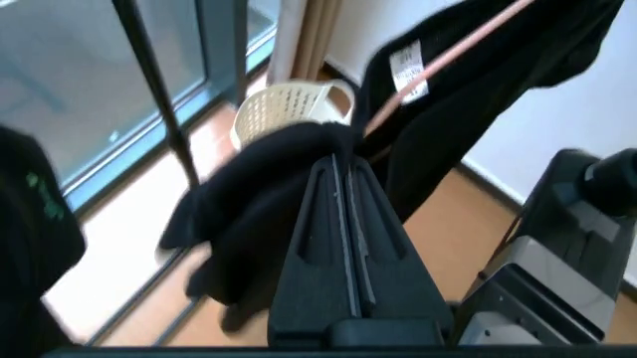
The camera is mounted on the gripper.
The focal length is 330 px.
How far back from the lens is pixel 573,273 in cm? Answer: 44.8
the depth at pixel 349,43 in cm? Answer: 148.2
Which sits further from the lens, pixel 153,319 or pixel 583,173? Answer: pixel 153,319
